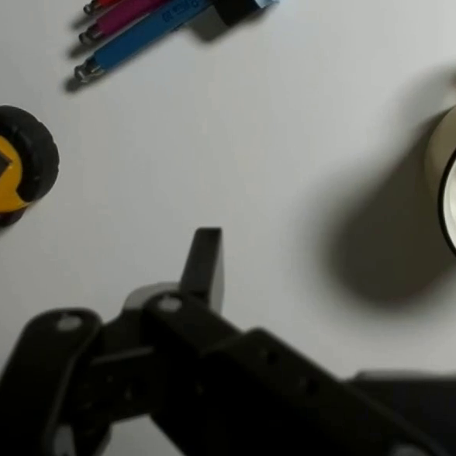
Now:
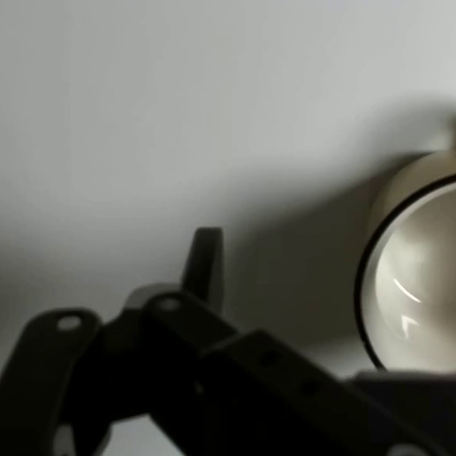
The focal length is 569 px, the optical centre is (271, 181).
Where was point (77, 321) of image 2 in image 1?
on the gripper
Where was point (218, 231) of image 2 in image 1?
on the gripper
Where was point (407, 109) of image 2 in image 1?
[418, 86]
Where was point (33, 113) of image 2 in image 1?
[147, 210]
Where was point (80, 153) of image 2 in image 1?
[192, 223]
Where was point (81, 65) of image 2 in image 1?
[167, 160]
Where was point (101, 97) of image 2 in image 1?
[191, 176]
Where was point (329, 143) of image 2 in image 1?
[372, 136]
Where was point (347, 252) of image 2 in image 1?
[420, 208]
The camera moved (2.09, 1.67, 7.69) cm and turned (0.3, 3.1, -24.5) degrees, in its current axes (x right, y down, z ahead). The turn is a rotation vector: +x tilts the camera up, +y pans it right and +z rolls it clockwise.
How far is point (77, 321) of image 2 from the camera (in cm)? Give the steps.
Match in image 1: it moves with the camera, so can't triangulate
Depth ≈ 10.8 cm
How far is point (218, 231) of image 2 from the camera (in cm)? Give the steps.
Match in image 1: it moves with the camera, so can't triangulate
Depth ≈ 15.0 cm
